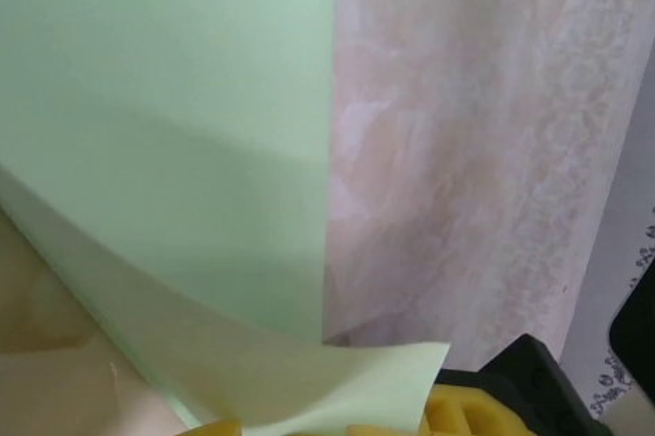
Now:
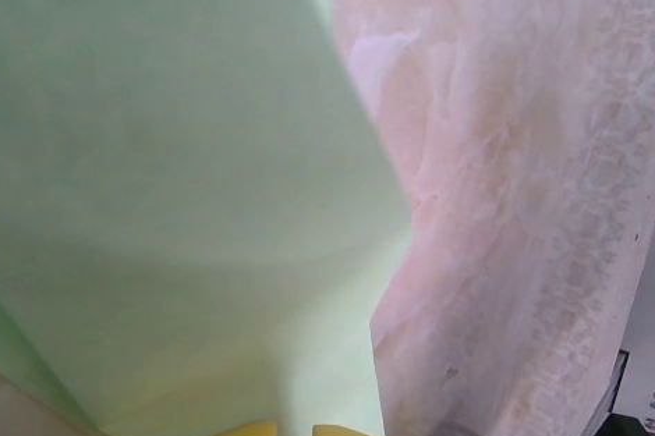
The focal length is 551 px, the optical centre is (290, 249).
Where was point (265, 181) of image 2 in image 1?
[282, 195]
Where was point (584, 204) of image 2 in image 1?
[516, 250]
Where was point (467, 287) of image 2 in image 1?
[415, 303]
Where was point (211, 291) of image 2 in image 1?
[240, 267]
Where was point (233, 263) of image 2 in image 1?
[256, 249]
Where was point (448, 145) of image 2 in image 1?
[406, 186]
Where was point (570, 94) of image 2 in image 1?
[504, 157]
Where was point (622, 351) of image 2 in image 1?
hidden
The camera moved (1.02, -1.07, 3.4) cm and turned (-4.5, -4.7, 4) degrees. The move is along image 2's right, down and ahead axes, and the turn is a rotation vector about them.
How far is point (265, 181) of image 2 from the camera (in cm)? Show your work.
Same point in image 1: (282, 195)
Lens distortion: small
Corrected for the turn = (282, 195) rotated by (4.5, 4.7, -4) degrees = (322, 150)
Shift in x = 322 - 265 = 57 px
Pixels from centre = 322 - 290 = 32 px
Depth = (focal length * move right - pixels from centre * move ahead) / shift = (551 * 1.02 - 32 * 3.4) / 57 = (562.02 - 108.8) / 57 = 453.22 / 57 = 8.0 cm
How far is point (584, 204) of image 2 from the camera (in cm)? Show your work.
Same point in image 1: (516, 250)
Lens distortion: small
Corrected for the turn = (516, 250) rotated by (4.5, 4.7, -4) degrees = (570, 188)
Shift in y = 188 - 204 = -16 px
Pixels from centre = 188 - 249 = -61 px
Depth = (focal length * move down - pixels from centre * move ahead) / shift = (551 * (-1.07) - (-61) * 3.4) / (-16) = (-589.57 - (-207.4)) / (-16) = -382.17 / (-16) = 23.9 cm
